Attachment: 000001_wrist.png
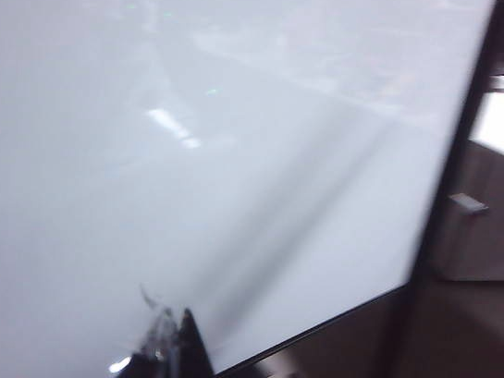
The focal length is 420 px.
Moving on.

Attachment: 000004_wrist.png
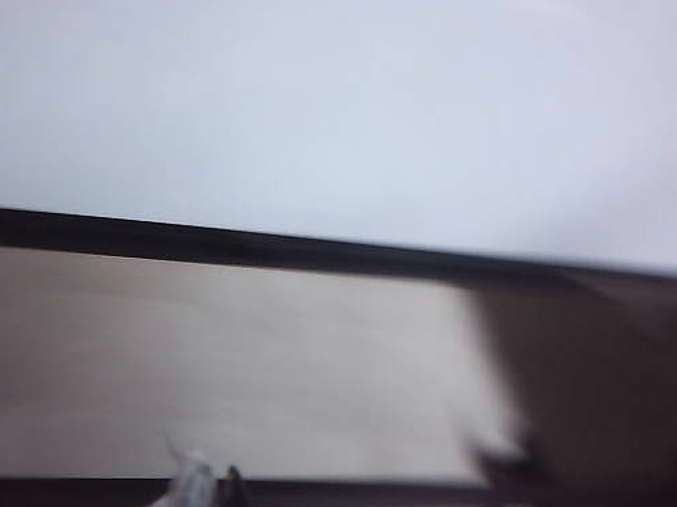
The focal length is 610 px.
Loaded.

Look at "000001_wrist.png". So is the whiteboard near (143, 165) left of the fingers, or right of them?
left
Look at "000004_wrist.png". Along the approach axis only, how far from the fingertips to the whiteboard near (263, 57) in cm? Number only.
32.9
